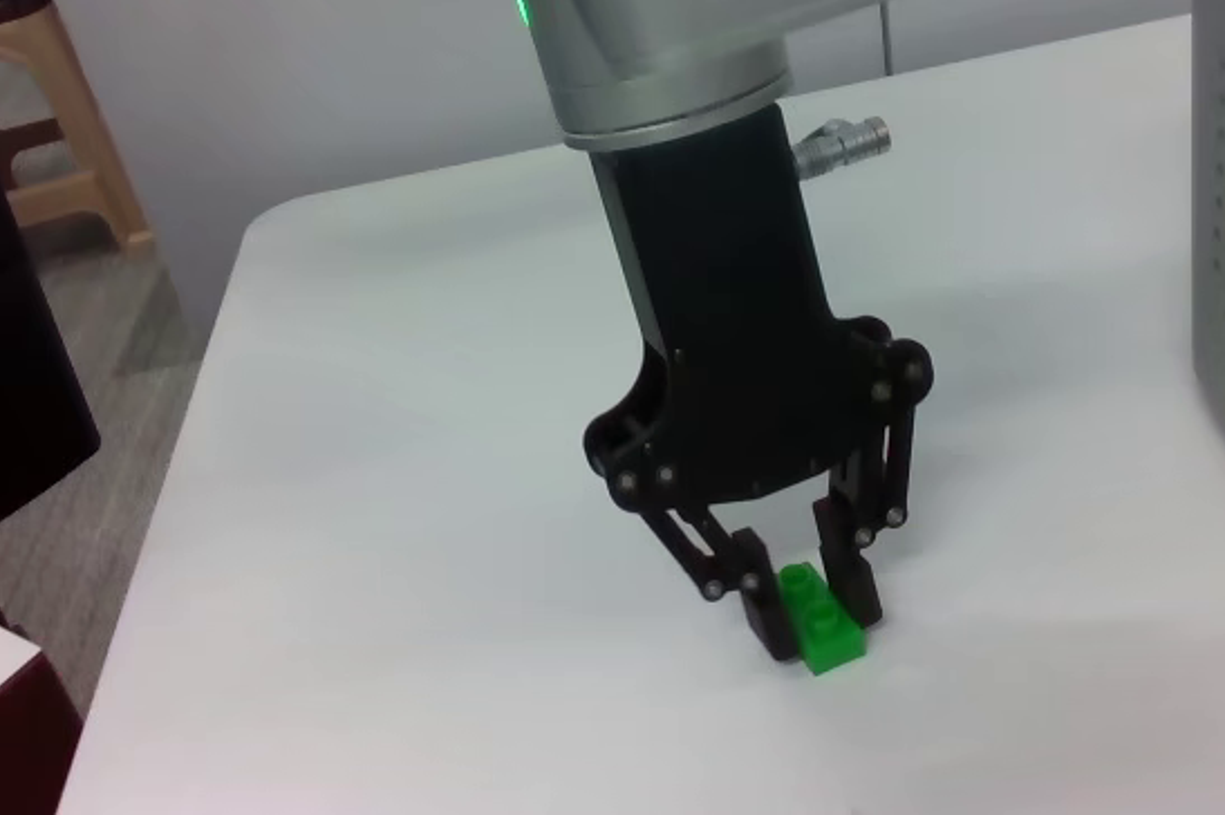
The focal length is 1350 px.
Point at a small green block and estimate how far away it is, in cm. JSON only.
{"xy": [831, 641], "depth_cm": 35.7}
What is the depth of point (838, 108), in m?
0.64
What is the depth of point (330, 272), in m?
0.59
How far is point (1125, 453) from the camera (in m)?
0.41
